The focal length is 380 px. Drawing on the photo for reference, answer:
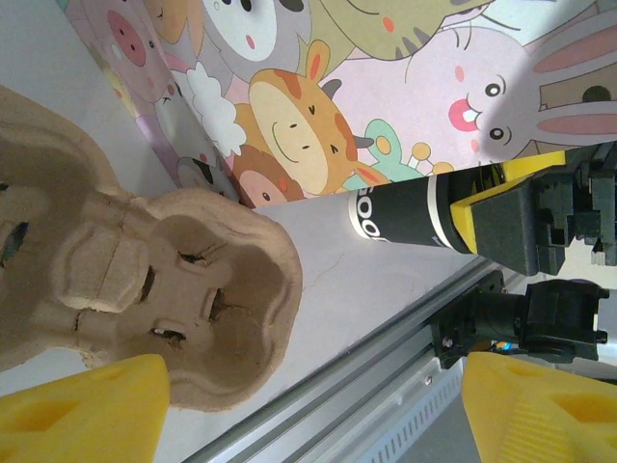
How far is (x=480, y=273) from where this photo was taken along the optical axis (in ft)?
1.740

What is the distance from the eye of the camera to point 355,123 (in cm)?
13.4

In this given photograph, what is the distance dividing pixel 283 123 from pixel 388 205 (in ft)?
0.593

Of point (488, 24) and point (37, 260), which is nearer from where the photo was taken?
point (488, 24)

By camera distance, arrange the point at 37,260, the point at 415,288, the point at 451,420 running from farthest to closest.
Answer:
the point at 451,420, the point at 415,288, the point at 37,260

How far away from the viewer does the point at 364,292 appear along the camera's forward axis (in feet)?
1.234

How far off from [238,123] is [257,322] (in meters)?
0.111

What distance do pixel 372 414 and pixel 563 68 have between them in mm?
361

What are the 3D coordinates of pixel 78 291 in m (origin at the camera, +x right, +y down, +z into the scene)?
(-0.094, 0.025, 0.153)

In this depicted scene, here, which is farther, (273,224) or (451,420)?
(451,420)

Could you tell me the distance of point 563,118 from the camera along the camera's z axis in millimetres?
95

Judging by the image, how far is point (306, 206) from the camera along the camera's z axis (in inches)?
12.99

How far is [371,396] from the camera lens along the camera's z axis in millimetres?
378

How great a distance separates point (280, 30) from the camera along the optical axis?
0.420ft

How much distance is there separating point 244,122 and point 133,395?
127 millimetres

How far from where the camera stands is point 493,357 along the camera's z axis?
0.278 feet

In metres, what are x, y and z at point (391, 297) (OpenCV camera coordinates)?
(0.088, 0.071, 0.404)

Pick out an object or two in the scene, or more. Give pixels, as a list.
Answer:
- carrier [145, 289]
